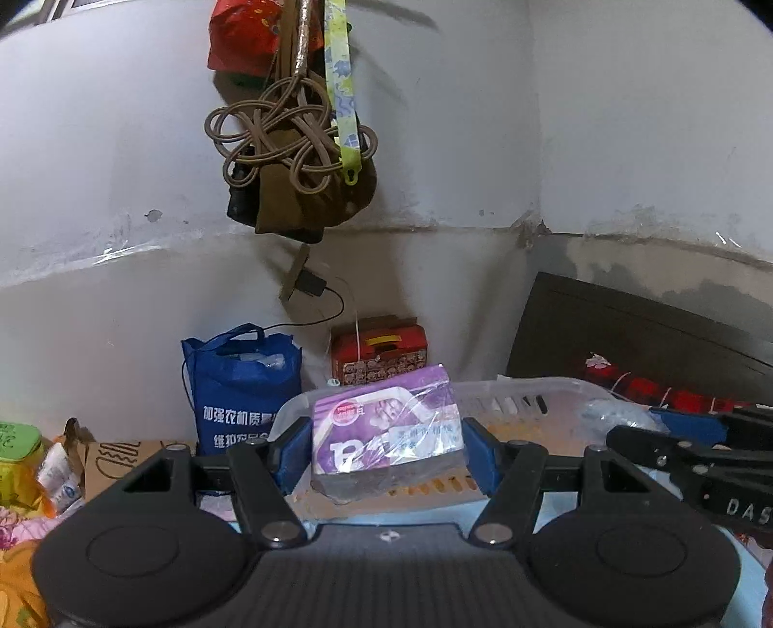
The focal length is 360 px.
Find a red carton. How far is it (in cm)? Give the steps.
Location: (382, 348)
Endpoints: (330, 356), (427, 341)
Span in the image = √((427 − 330)² + (356 − 341)²) = 98 px
Real span ≈ 28.0 cm
Distance from the camera = focal length × real span / span in the image = 360 × 28.0 / 98 = 102.9 cm
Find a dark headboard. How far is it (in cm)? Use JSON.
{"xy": [628, 338], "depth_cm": 87.5}
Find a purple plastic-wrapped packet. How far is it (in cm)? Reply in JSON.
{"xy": [387, 425], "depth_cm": 13.9}
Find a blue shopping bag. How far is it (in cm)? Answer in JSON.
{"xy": [242, 396], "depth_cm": 70.1}
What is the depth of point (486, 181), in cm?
102.8
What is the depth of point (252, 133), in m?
0.51
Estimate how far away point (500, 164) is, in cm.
103.6
